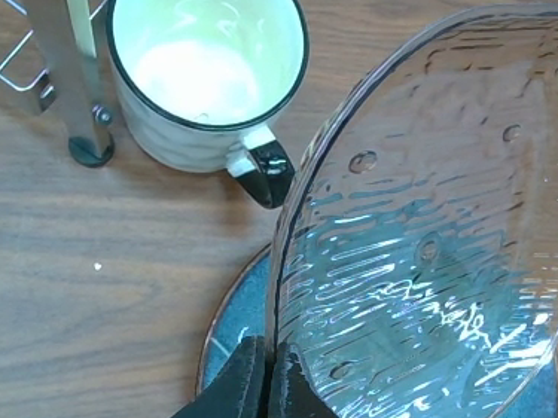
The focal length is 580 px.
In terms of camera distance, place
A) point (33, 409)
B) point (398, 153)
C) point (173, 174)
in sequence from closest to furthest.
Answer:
point (398, 153), point (33, 409), point (173, 174)

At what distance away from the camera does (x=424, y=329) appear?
190 millimetres

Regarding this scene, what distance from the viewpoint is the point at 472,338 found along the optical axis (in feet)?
0.663

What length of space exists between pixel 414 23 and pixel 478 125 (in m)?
0.251

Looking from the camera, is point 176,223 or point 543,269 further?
point 176,223

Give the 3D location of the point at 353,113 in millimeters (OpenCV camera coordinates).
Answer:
(17, -22, 136)

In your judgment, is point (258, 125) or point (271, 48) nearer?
point (258, 125)

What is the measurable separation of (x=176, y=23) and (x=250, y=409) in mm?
263

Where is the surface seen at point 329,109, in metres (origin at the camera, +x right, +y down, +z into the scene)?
(0.031, -0.061, 0.363)

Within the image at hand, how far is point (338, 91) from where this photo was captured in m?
0.366

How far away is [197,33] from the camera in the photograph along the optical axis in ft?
1.089

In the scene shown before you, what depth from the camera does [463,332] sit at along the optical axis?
0.655 ft

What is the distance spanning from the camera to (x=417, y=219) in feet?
0.552

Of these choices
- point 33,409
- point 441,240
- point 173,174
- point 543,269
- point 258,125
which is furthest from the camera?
point 173,174

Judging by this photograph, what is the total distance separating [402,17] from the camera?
0.387m

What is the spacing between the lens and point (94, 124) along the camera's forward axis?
0.272 metres

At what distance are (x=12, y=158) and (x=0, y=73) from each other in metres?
0.047

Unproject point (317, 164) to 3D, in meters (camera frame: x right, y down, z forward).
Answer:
(0.009, -0.010, 0.136)

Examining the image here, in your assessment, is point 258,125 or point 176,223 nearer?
point 258,125

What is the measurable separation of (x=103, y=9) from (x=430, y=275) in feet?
0.644

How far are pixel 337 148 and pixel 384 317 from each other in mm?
65

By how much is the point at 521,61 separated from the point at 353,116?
54mm

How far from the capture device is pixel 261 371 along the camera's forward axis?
117 mm
